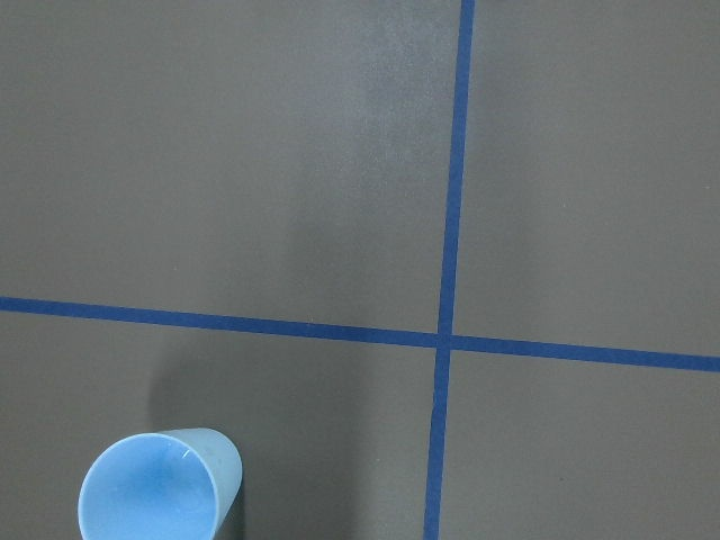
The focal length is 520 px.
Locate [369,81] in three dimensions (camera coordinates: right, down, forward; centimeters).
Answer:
(0.7, -13.8, 38.3)

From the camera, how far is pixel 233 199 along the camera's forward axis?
37.8 cm

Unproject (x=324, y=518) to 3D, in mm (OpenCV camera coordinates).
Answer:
(-24, 168, 348)

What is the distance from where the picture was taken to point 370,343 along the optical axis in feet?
1.182

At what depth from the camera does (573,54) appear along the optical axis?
1.235 feet

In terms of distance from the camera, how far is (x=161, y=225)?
0.379 meters

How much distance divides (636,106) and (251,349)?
323mm

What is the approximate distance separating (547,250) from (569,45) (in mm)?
152

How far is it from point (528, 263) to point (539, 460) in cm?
13.2

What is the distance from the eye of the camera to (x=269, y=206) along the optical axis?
1.233 ft

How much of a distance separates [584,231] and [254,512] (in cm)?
29.8

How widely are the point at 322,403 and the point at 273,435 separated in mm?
40

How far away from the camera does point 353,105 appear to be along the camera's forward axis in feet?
1.252

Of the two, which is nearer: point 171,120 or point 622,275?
point 622,275

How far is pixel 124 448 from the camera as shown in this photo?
29.2 cm

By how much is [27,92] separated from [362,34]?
261 millimetres

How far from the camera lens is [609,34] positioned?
1.236 ft

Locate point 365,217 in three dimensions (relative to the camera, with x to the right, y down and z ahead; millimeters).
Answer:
(3, -36, 371)

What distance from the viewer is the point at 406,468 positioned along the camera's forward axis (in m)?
0.349

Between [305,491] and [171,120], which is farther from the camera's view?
[171,120]
